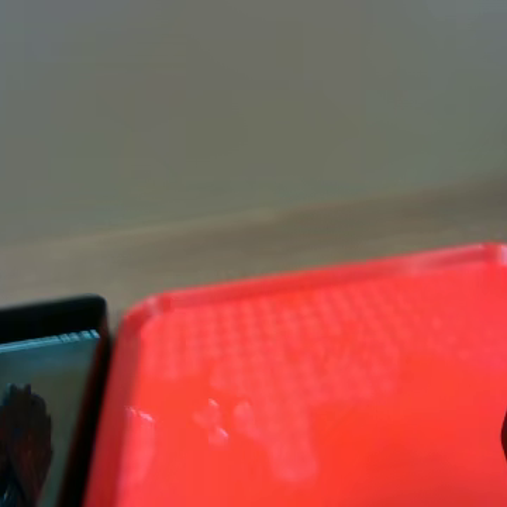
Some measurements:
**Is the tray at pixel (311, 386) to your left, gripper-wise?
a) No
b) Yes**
a) No

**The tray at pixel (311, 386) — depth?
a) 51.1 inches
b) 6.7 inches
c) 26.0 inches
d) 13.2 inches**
d) 13.2 inches

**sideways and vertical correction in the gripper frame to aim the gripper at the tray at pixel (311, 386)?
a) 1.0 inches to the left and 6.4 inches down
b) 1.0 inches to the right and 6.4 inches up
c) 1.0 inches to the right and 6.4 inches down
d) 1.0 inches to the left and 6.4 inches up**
c) 1.0 inches to the right and 6.4 inches down

